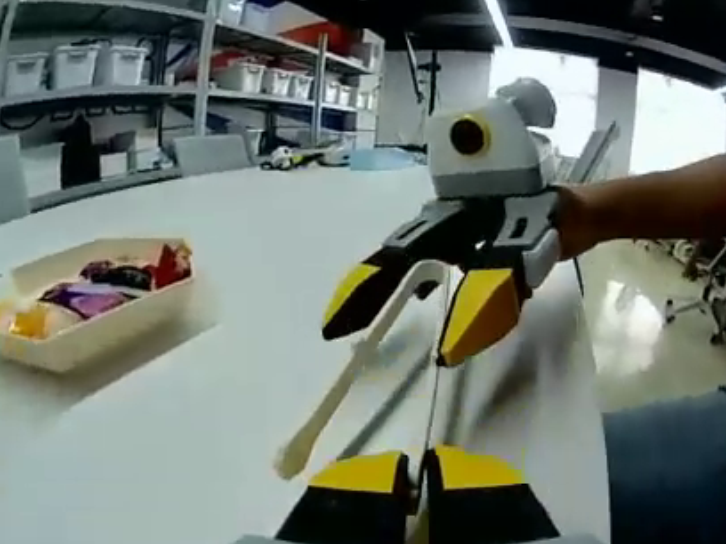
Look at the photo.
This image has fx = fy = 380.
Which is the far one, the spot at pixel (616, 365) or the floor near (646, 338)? the floor near (646, 338)
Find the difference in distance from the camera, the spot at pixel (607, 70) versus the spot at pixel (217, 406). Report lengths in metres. 3.93 meters
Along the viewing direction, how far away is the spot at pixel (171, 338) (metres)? 0.22 meters
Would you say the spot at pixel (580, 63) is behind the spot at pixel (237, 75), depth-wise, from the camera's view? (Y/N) Y
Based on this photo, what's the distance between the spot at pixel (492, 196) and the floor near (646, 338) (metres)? 2.37 meters
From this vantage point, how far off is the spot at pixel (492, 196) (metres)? 0.23 meters
